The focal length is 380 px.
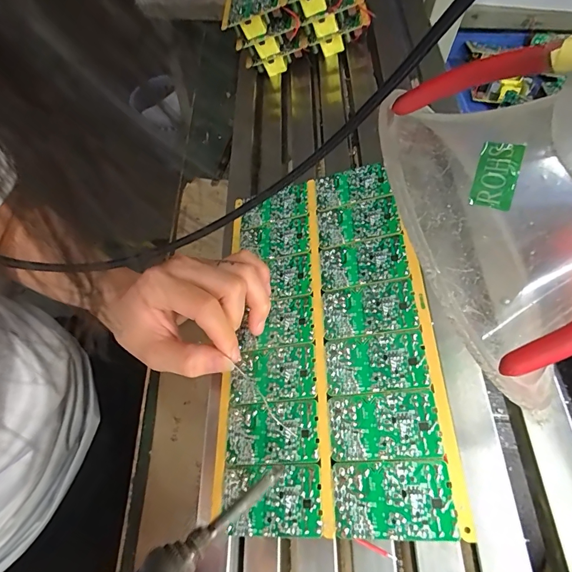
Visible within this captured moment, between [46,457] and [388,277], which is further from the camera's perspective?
[46,457]

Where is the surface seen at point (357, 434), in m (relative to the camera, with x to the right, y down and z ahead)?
(0.043, 0.088, 0.226)

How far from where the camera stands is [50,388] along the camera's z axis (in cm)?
39.7

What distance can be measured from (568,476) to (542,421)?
0.095 ft

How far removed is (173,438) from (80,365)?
0.777 feet

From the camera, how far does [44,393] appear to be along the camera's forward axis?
38.6 cm

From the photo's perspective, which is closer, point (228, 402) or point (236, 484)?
point (236, 484)

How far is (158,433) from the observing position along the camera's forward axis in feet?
1.024

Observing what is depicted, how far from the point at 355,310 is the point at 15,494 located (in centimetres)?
38.4

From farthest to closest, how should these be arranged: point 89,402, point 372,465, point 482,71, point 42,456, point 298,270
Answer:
point 89,402 → point 42,456 → point 298,270 → point 372,465 → point 482,71

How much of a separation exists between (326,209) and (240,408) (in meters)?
0.169

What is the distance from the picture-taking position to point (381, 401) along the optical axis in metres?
0.230

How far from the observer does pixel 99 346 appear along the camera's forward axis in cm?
55.3

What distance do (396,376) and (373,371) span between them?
1.5 cm

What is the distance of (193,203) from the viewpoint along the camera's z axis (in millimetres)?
434

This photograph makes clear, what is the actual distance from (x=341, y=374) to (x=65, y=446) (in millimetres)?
347

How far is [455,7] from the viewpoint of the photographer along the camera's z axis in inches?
5.42

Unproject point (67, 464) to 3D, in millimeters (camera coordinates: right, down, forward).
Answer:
(-243, 199, 423)

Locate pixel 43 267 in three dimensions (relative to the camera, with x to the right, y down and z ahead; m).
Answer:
(-0.156, -0.012, 0.243)

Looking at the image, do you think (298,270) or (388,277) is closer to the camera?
(388,277)

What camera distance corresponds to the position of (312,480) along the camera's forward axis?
22.3cm

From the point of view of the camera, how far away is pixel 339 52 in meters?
0.442

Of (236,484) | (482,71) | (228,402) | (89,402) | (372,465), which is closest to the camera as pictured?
(482,71)
